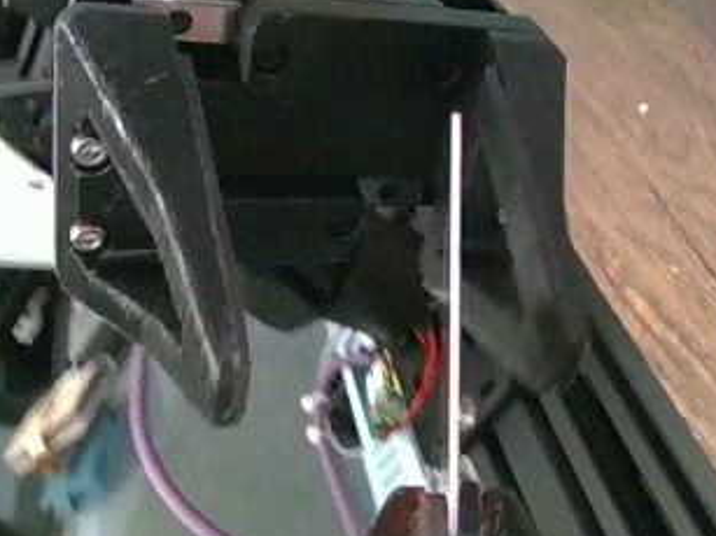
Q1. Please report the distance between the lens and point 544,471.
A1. 39.1 cm

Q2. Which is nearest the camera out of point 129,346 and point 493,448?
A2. Point 493,448

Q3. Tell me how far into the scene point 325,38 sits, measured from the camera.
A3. 19.4 cm

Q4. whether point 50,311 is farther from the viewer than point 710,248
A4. Yes

